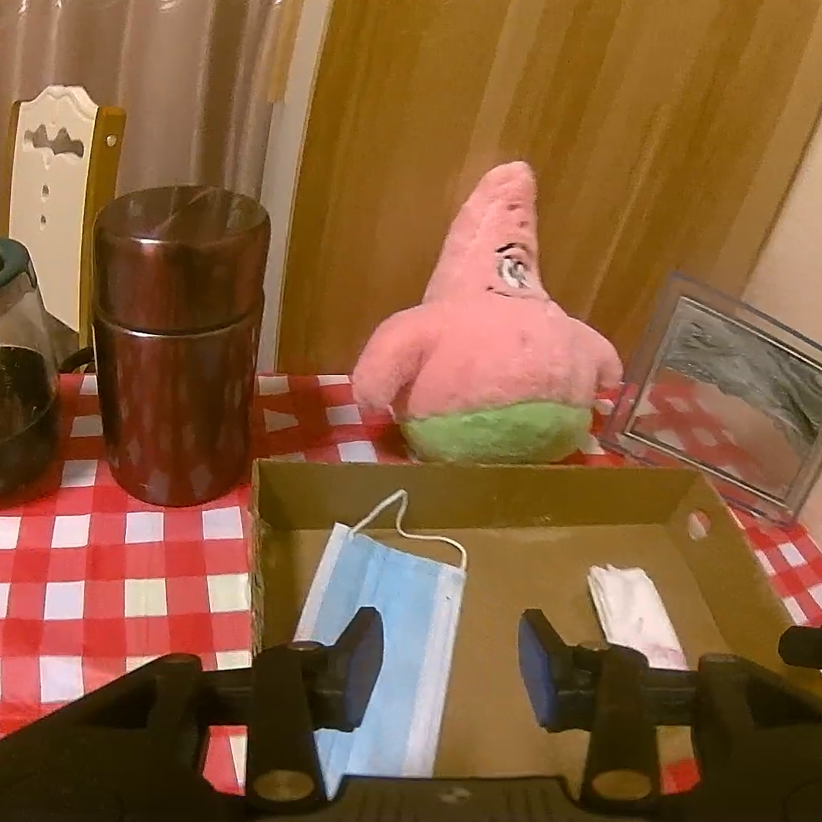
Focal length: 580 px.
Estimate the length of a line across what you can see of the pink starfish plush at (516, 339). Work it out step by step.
Real size ≈ 15.6 cm
Edges: (430, 279), (595, 394)
Size in the image = √((595 - 430)² + (394 - 279)²) = 201 px
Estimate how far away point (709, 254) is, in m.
0.55
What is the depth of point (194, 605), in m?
0.32
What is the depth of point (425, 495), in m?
0.38
